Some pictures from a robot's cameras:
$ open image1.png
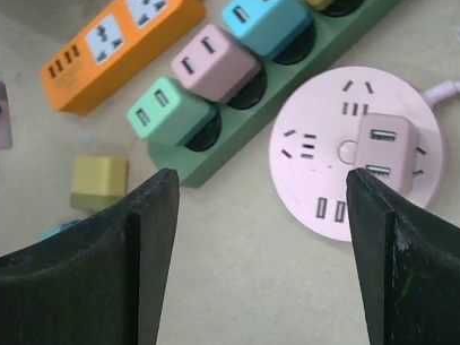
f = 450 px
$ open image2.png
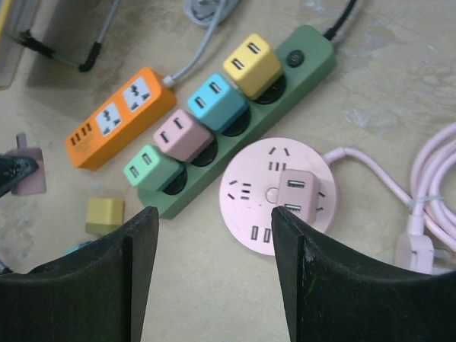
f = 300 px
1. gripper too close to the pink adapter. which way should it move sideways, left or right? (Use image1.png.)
left
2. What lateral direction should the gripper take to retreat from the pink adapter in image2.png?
left
